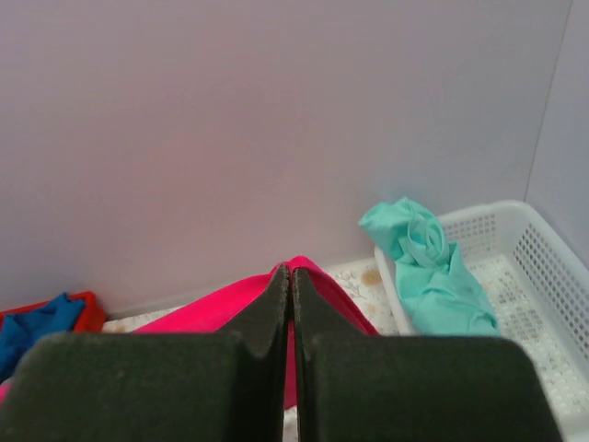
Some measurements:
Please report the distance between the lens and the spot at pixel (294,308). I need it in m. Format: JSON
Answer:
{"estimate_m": 0.097}
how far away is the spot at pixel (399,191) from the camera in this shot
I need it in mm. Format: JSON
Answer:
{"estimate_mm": 625}
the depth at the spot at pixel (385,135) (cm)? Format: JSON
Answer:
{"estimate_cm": 54.7}
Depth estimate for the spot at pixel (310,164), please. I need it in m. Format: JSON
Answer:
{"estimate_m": 0.581}
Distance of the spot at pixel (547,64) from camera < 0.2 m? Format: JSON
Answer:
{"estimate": false}
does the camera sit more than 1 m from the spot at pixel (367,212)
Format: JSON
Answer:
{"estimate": false}
